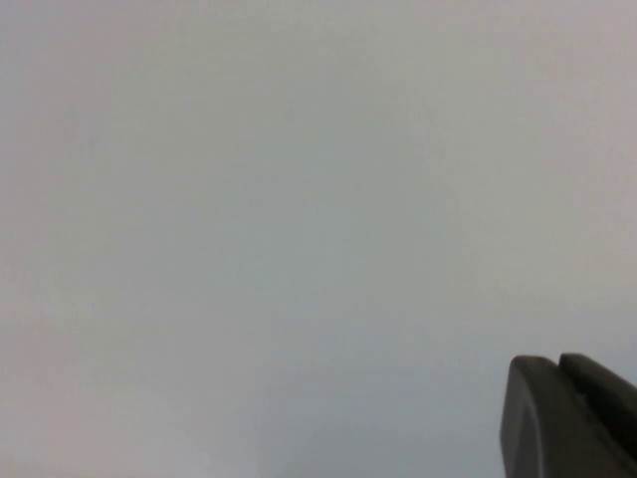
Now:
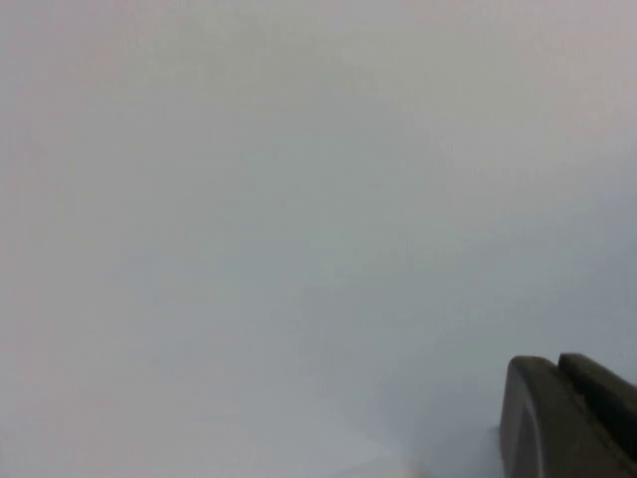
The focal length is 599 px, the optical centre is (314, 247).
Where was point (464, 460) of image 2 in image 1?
out of view
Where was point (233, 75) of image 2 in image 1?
[300, 113]
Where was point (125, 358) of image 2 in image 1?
[115, 350]
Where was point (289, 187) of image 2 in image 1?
[321, 230]
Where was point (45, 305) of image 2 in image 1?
[54, 278]
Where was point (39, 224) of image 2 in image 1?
[74, 200]
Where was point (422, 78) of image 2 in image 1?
[474, 164]
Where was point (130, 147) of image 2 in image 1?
[184, 153]
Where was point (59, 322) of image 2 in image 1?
[62, 298]
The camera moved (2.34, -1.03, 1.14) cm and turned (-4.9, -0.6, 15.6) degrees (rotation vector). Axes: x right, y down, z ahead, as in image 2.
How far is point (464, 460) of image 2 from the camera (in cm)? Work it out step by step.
Match in image 1: out of view, so can't triangulate
Depth by eye ~ 59.5 cm
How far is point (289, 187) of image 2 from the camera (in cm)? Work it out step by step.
Match in image 1: (321, 230)
Lens distortion: small
Without the rotation = (321, 230) rotated by (4.9, 0.6, -15.6) degrees = (315, 177)
Disparity in x = 315 - 289 = 26 px
Pixels from centre = 315 - 314 = 1 px
Depth = (focal length * move right - pixels from centre * move ahead) / disparity = (599 * 2.34 - 1 * 1.14) / 26 = (1401.66 - 1.14) / 26 = 1400.52 / 26 = 53.9 cm
